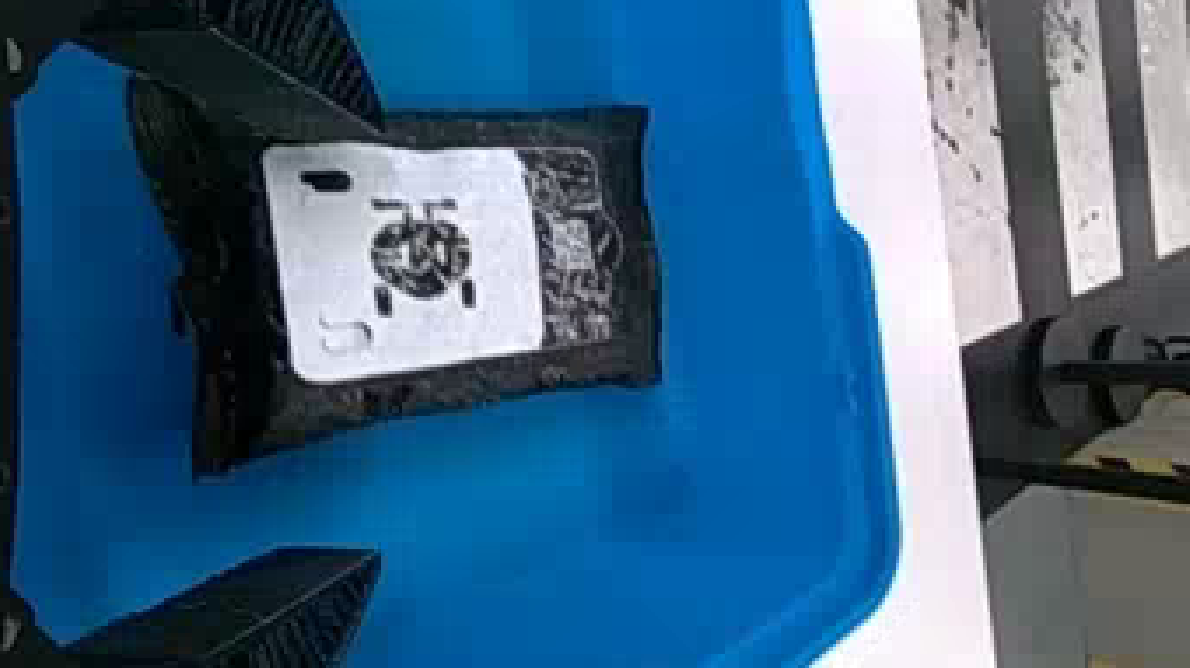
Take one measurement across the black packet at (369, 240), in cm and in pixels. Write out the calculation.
True size ≈ 12.8 cm
Edge pixels: (184, 275), (642, 190)
Size in the image = √((642 − 184)² + (275 − 190)²) = 466 px
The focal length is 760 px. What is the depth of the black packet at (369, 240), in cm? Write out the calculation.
Depth = focal length × true size ÷ size in the image = 760 × 12.8 ÷ 466 = 20.9 cm
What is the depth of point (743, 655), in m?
0.209
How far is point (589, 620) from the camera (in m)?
0.221
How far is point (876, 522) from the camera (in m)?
0.240
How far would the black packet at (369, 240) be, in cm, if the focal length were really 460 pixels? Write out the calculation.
Depth = focal length × true size ÷ size in the image = 460 × 12.8 ÷ 466 = 12.6 cm
